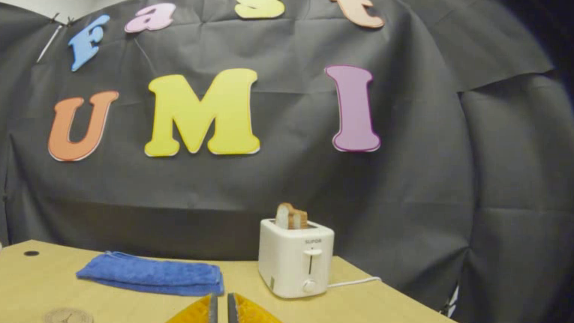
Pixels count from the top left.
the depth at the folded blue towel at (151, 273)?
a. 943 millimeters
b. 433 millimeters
b.
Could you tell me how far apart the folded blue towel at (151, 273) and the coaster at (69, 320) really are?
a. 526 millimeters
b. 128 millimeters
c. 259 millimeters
c.
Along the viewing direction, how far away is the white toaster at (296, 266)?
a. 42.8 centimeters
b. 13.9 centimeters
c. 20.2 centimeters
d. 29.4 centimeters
a.
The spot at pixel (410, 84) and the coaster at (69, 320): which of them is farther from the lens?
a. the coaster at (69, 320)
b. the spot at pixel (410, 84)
b.
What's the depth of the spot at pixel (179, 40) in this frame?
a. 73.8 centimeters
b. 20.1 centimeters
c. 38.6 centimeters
a.
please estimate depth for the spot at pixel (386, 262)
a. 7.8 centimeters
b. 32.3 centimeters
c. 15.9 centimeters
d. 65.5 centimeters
d.
